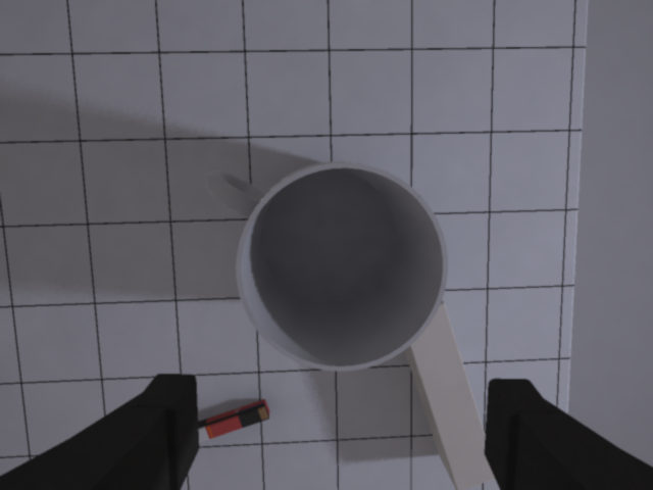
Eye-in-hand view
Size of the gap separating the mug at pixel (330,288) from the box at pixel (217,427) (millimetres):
72 mm
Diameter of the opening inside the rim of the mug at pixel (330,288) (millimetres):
94 mm
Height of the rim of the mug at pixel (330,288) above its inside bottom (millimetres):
101 mm
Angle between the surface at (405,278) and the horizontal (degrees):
87 deg
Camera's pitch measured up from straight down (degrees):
10 deg
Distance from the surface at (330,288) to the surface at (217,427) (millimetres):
117 mm
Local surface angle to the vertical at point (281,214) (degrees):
90 deg
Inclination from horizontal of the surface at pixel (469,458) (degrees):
0 deg
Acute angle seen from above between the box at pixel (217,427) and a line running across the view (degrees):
18 deg
